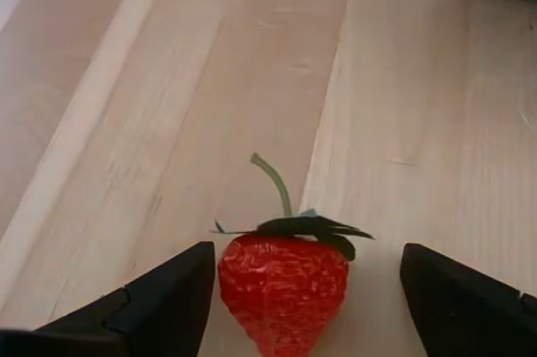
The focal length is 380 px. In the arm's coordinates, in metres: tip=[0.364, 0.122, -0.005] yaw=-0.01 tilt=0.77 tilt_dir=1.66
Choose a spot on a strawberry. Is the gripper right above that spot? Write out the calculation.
Strawberry: at (285, 295)
Spot straight below the gripper: (312, 260)
Offset right in the image ≈ -0.006 m
Offset up in the image ≈ -0.013 m
Image right, in the arm's axes = (cos(yaw), sin(yaw)) = (cos(-0.01), sin(-0.01)) = (1.000, -0.010)
Image up, in the arm's axes = (-sin(yaw), cos(yaw)) = (0.010, 1.000)
Move = offset right × image right + offset up × image up = -0.006 × (1.000, -0.010) + (-0.013) × (0.010, 1.000) = (-0.006, -0.013) m
New position = tip + move = (0.364, 0.122) + (-0.006, -0.013) = (0.358, 0.109) m
Length of the move = √((-0.006)² + (-0.013)²) = 0.014 m
Lined up (within 0.02 m)? 0.014 < 0.02, so yes
